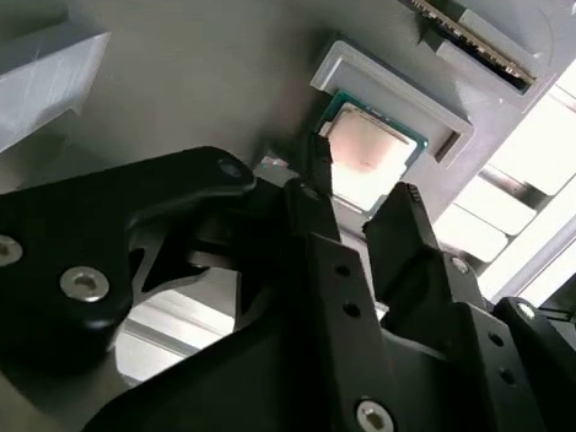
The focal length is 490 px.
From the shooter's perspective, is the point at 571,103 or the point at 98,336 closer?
the point at 98,336

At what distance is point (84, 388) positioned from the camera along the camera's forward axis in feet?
0.22

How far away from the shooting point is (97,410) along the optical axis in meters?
0.07

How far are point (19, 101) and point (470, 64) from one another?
0.13 metres

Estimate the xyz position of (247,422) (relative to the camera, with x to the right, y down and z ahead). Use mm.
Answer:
(-5, 27, 63)

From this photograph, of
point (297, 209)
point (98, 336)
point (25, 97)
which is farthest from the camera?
point (25, 97)

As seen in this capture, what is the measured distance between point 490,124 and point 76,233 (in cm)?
14.9

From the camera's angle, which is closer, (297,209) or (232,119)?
(297,209)

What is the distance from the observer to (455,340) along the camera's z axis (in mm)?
94

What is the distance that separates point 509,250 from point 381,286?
105 mm

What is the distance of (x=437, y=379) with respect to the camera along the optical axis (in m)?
0.08

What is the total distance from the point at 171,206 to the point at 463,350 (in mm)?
62

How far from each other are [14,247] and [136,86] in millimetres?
121

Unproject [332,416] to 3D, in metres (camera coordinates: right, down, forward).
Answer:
(0.006, 0.026, 0.063)

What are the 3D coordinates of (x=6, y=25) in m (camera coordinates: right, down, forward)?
(-0.098, -0.066, 0.174)

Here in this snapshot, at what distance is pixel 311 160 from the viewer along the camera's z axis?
0.456 ft

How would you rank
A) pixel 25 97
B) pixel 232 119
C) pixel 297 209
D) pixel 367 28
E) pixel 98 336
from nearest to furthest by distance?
pixel 98 336 → pixel 297 209 → pixel 25 97 → pixel 367 28 → pixel 232 119

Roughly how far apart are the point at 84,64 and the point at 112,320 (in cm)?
13.0

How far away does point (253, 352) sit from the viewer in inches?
2.92

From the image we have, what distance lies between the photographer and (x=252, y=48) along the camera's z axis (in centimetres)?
16.9

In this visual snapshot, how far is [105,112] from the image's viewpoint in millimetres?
186

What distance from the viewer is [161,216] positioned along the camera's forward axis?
95 mm

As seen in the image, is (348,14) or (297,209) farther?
(348,14)
